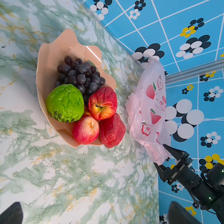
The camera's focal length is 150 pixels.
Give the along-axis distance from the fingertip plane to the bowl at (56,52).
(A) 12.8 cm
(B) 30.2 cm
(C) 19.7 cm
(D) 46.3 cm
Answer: (B) 30.2 cm
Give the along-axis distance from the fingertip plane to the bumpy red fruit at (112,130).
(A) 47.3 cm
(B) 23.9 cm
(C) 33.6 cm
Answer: (B) 23.9 cm
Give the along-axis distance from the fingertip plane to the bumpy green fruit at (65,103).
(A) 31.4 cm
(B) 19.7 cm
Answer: (B) 19.7 cm
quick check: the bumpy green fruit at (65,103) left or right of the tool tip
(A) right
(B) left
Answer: (B) left
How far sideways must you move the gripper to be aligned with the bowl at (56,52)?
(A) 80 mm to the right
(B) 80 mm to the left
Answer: (B) 80 mm to the left
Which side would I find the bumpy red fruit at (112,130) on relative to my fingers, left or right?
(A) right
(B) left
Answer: (A) right
